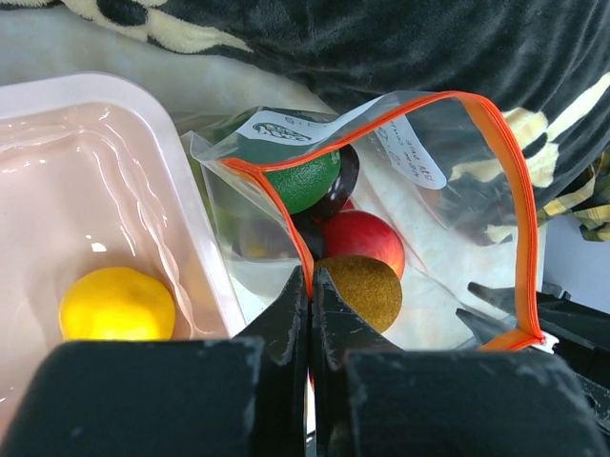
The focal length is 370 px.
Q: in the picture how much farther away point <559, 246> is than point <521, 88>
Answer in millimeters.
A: 439 millimetres
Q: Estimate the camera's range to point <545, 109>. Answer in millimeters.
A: 303 millimetres
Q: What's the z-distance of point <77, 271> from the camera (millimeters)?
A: 284 millimetres
